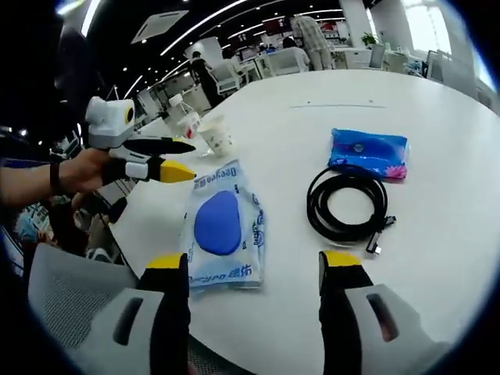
Out of the wipes pack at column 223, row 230 and the cup, which is bigger in real life? -> the wipes pack
If the gripper picked up the cup, would it bring it closer to the camera or farther from the camera to place it at the wipes pack? -> closer
The wipes pack stays where it is. Does the blue packet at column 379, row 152 need to be moved left or right to reach it? -> left
